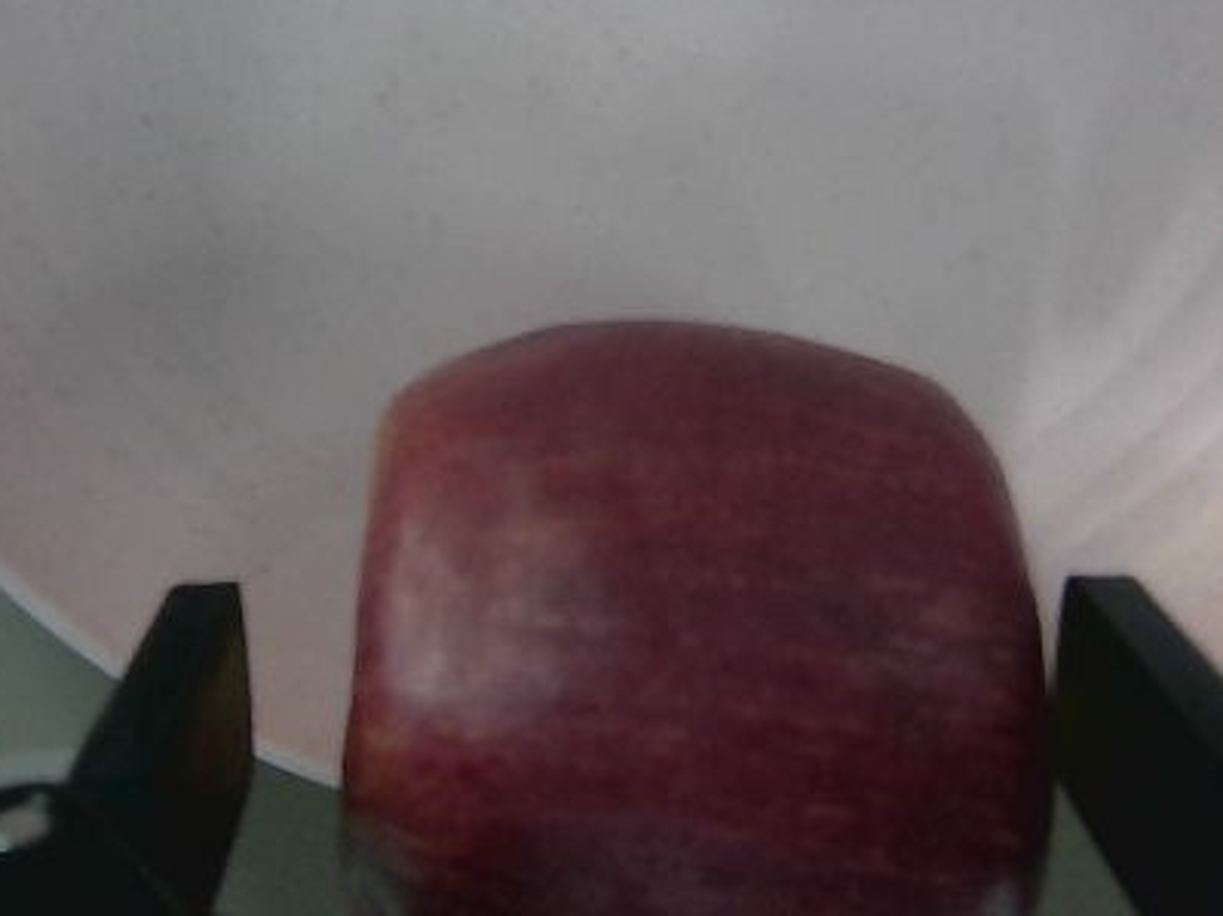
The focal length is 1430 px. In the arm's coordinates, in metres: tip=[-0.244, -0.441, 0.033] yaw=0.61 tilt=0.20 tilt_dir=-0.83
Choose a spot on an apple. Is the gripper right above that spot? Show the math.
Apple: pixel (694, 739)
Spot straight below the gripper: (649, 621)
Error right in the picture: about 0.001 m
Error up in the picture: about 0.017 m (measured parallel to the ground, though from here the point appears below the landing spot)
Picture right, in the arm's axes = (cos(yaw), sin(yaw)) = (cos(0.61), sin(0.61)) = (0.820, 0.573)
Picture up, in the arm's axes = (-sin(yaw), cos(yaw)) = (-0.573, 0.820)
Move = error right * picture right + error up * picture up = 0.001 * (0.820, 0.573) + 0.017 * (-0.573, 0.820) = (-0.009, 0.015) m
Target = tip + move = (-0.244, -0.441) + (-0.009, 0.015) = (-0.253, -0.426) m
Distance to move = sqrt((-0.009)^2 + 0.015^2) = 0.017 m
Lined up (within 0.02 m)? 0.017 < 0.02, so yes
